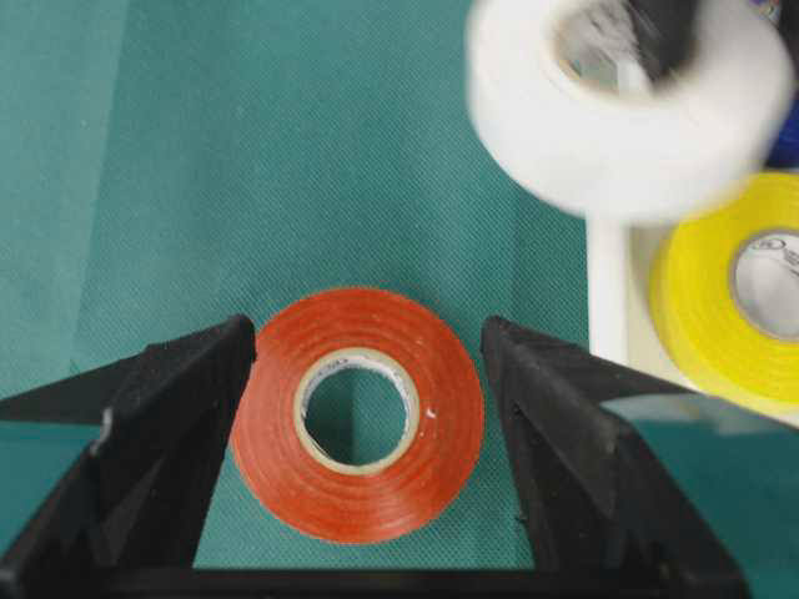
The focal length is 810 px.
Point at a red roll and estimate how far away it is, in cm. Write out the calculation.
Location: (337, 330)
Opposite edges: (329, 539), (394, 293)
Apparent size = sqrt((394 - 329)^2 + (539 - 293)^2) = 254 px
Physical size: about 7.4 cm
Depth = focal length * physical size / apparent size = 810 * 7.4 / 254 = 23.6 cm
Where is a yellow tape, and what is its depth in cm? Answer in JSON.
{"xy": [742, 365], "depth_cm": 23.9}
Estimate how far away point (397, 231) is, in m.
0.27
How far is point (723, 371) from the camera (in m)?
0.24
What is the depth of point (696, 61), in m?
0.18
